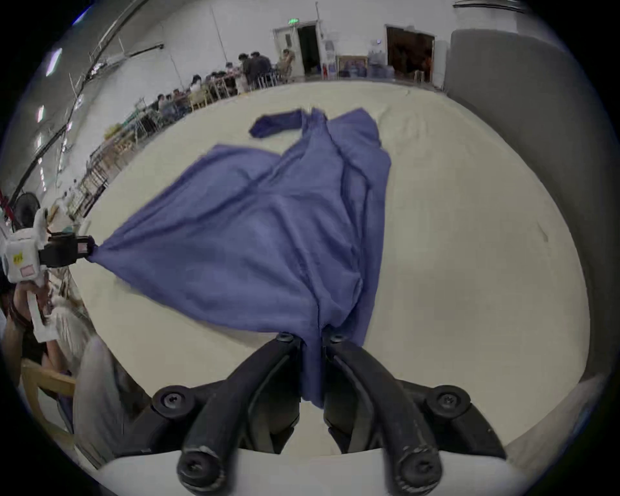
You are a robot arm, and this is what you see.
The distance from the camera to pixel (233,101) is 80.1 centimetres.
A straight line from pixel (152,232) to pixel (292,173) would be 18.5 centimetres long.
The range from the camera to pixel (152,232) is 17.2 centimetres.
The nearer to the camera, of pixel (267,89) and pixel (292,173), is pixel (292,173).
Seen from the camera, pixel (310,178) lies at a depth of 16.5 centimetres.
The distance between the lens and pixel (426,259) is 16.2 centimetres.
